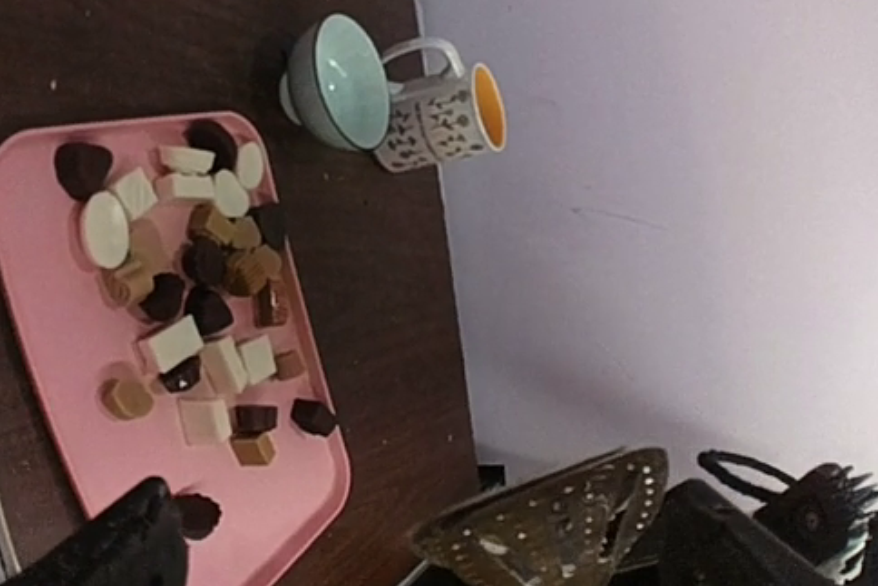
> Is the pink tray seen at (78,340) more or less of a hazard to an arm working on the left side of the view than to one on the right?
More
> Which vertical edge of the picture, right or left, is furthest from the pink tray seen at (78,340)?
Right
